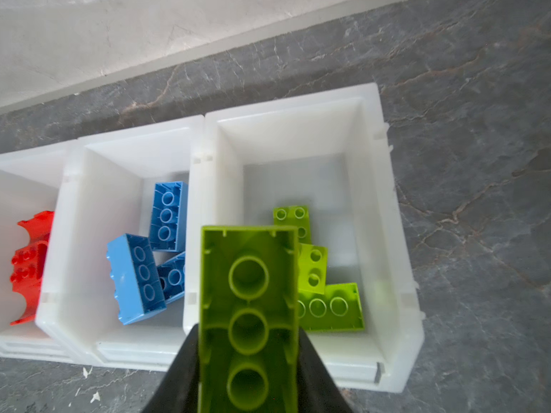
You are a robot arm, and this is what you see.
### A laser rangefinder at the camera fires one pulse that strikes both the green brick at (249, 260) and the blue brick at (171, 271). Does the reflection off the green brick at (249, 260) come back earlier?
Yes.

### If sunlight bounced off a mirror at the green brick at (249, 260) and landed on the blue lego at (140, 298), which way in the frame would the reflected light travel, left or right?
Left.

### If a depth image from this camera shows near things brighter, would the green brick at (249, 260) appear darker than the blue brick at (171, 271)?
No.

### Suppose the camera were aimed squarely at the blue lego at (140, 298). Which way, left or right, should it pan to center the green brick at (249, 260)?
Right.

